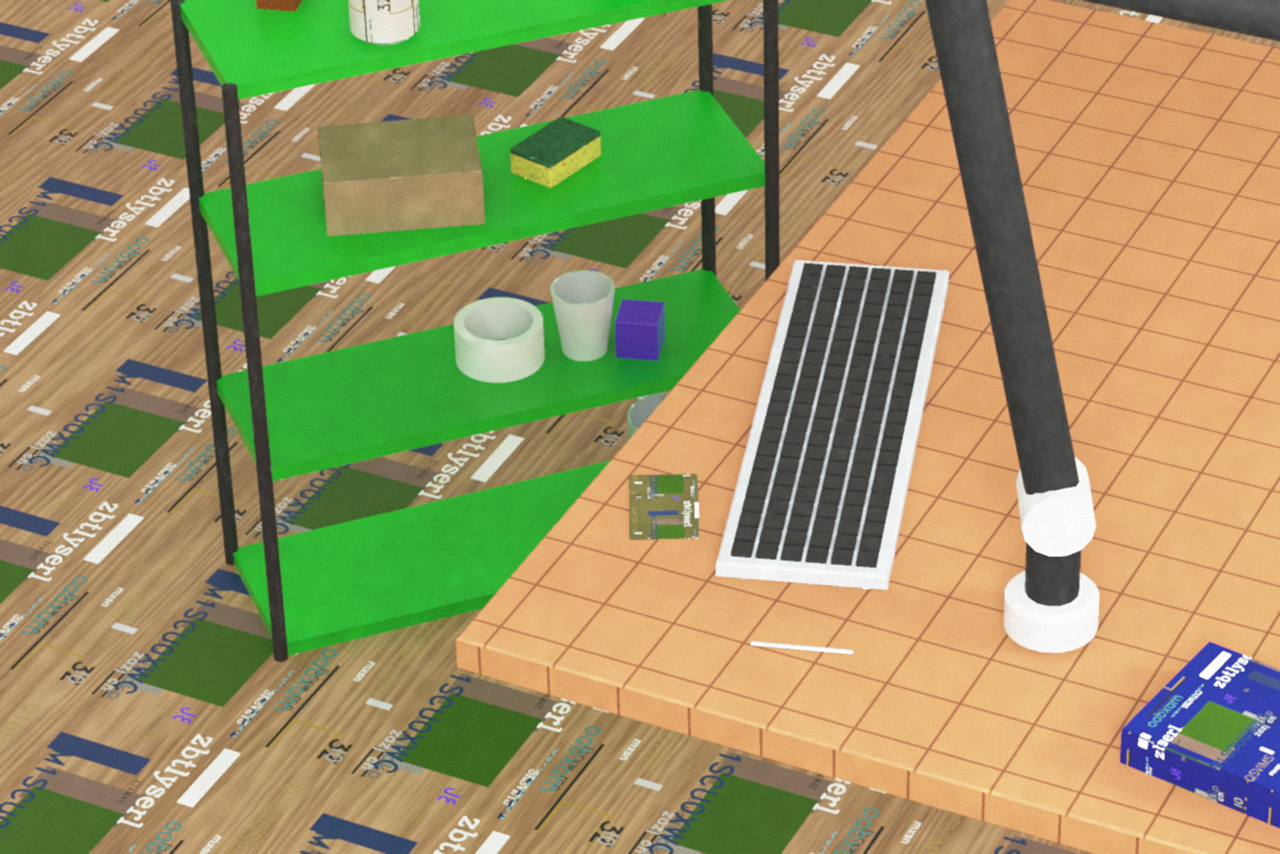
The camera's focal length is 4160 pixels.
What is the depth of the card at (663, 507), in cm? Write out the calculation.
Real size ≈ 5.3 cm
Endpoints: (629, 507), (698, 507)
Size in pixels = 698 - 629 = 69 px
Distance = focal length × real size / size in pixels = 4160 × 5.3 / 69 = 319.5 cm
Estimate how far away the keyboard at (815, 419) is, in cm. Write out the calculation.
Real size ≈ 13.2 cm
Endpoints: (756, 408), (916, 440)
Size in pixels = √((916 - 756)² + (440 - 408)²) = 163 px
Distance = focal length × real size / size in pixels = 4160 × 13.2 / 163 = 336.9 cm
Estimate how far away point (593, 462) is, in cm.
486.1
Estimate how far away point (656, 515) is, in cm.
321.2
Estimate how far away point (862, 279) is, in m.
3.454
